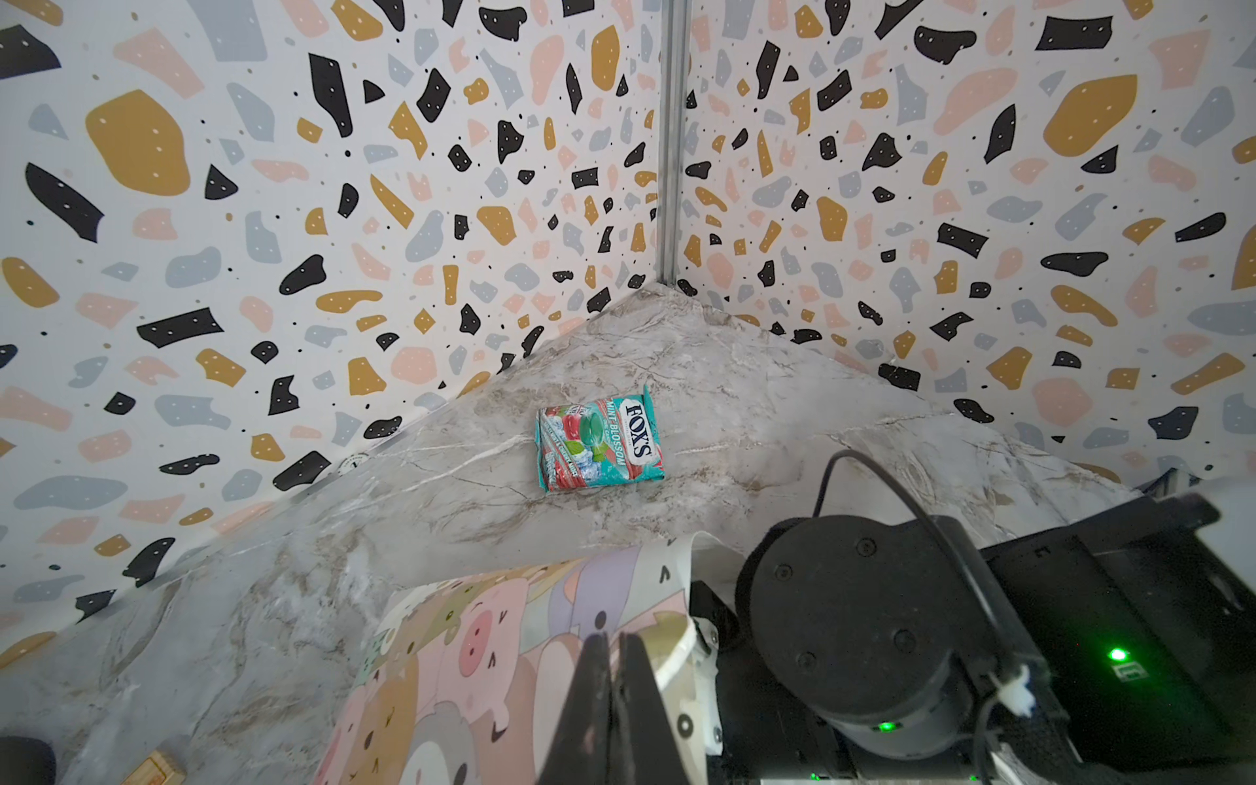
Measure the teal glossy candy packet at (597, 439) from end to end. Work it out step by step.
Real size ~ 14.2 cm
Edge pixels: (537, 447), (657, 432)
Size in pixels = sqrt((657 - 537)**2 + (447 - 432)**2) = 121 px
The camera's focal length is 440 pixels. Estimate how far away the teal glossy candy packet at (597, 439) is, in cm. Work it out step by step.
Distance = focal length * real size / size in pixels = 440 * 14.2 / 121 = 51.6 cm
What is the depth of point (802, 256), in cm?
68.2
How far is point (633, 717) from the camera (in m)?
0.07
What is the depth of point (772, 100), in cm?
60.8
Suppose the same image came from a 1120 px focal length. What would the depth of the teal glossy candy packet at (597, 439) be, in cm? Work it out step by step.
Distance = focal length * real size / size in pixels = 1120 * 14.2 / 121 = 131.4 cm
